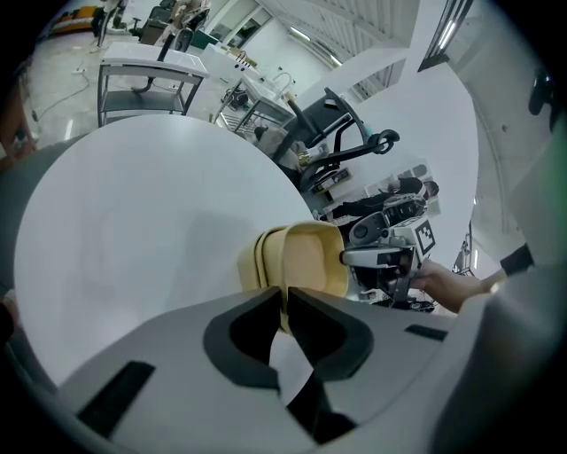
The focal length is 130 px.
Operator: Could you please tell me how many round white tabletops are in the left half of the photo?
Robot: Just one.
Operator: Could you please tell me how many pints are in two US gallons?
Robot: Sixteen pints.
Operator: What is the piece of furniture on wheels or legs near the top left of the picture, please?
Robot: A small metal table or cart.
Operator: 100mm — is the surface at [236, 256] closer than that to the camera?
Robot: no
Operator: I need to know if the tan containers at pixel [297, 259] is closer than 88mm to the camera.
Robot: no
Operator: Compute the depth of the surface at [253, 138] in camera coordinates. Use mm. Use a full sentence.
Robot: The camera sees the surface at [253, 138] at a depth of 1564mm.
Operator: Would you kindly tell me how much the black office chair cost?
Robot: Sorry, the photo can't tell me that.
